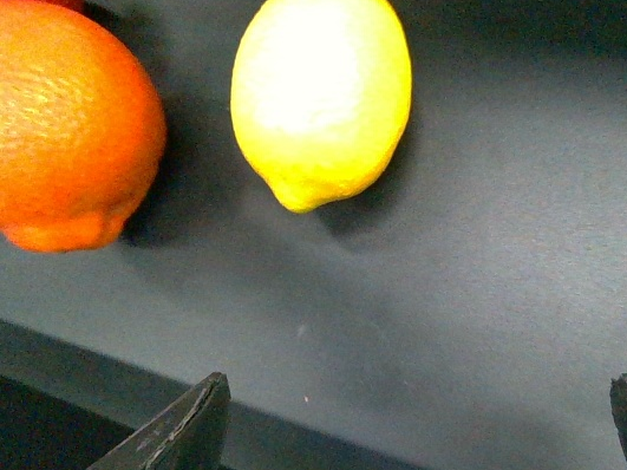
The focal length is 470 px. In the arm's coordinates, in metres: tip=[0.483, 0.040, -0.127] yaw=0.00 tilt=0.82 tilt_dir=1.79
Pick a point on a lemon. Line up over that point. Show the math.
Lemon: at (321, 96)
Going straight down, the gripper lands at: (447, 404)
Gap right in the picture ≈ -0.030 m
Gap up in the picture ≈ 0.088 m
Picture right, in the arm's axes = (cos(yaw), sin(yaw)) = (cos(0.00), sin(0.00)) = (1.000, 0.000)
Picture up, in the arm's axes = (-sin(yaw), cos(yaw)) = (0.000, 1.000)
Move = gap right · picture right + gap up · picture up = -0.030 · (1.000, 0.000) + 0.088 · (0.000, 1.000) = (-0.030, 0.088) m
Target = tip + move = (0.483, 0.040) + (-0.030, 0.088) = (0.453, 0.128) m
Distance to move = √((-0.030)² + 0.088²) = 0.093 m
Lined up before the move (within 0.02 m)? 0.093 ≥ 0.02, so no
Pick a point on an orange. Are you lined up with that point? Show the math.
Orange: at (71, 128)
Going straight down, the gripper lands at: (447, 404)
Gap right in the picture ≈ -0.117 m
Gap up in the picture ≈ 0.086 m
Picture right, in the arm's axes = (cos(yaw), sin(yaw)) = (cos(0.00), sin(0.00)) = (1.000, 0.000)
Picture up, in the arm's axes = (-sin(yaw), cos(yaw)) = (0.000, 1.000)
Move = gap right · picture right + gap up · picture up = -0.117 · (1.000, 0.000) + 0.086 · (0.000, 1.000) = (-0.117, 0.086) m
Target = tip + move = (0.483, 0.040) + (-0.117, 0.086) = (0.366, 0.126) m
Distance to move = √((-0.117)² + 0.086²) = 0.145 m
Lined up (within 0.02 m)? 0.145 ≥ 0.02, so no
